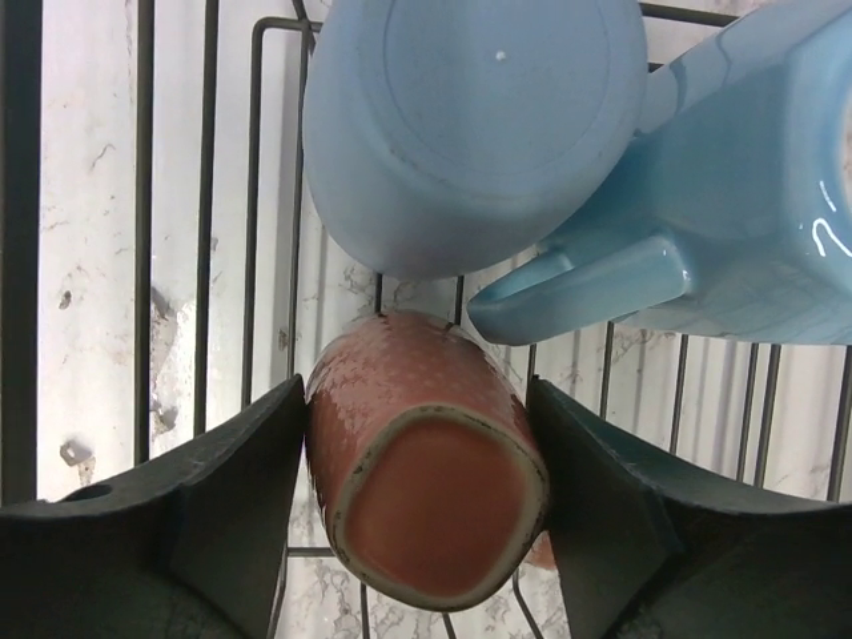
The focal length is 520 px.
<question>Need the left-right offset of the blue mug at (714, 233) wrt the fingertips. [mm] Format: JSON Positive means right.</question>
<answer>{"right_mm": 59}</answer>
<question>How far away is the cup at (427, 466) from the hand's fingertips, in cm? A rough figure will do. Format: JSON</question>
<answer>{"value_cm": 5}</answer>
